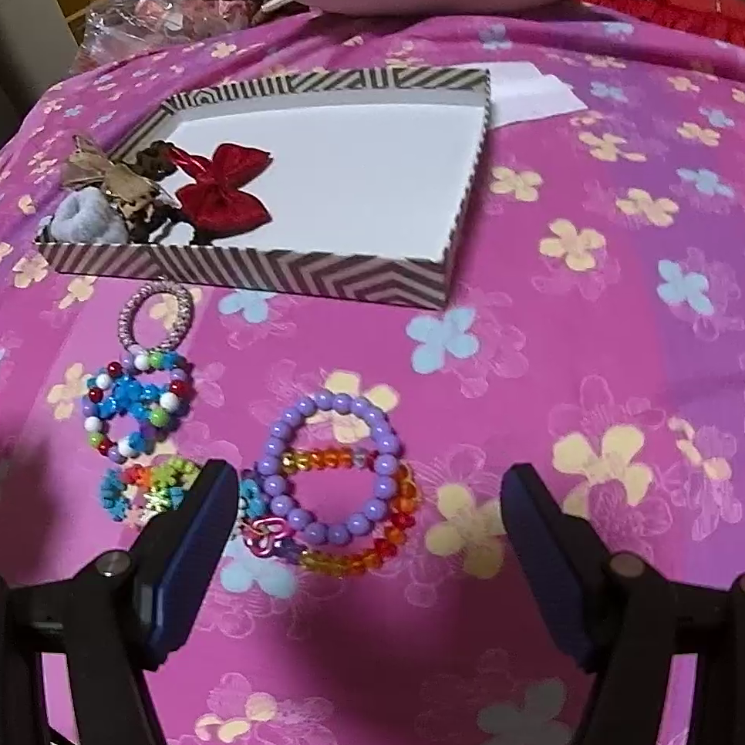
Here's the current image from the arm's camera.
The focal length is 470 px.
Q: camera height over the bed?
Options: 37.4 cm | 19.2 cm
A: 19.2 cm
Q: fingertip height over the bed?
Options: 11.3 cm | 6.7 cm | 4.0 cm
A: 6.7 cm
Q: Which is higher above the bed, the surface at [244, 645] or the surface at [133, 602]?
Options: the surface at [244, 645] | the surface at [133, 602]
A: the surface at [133, 602]
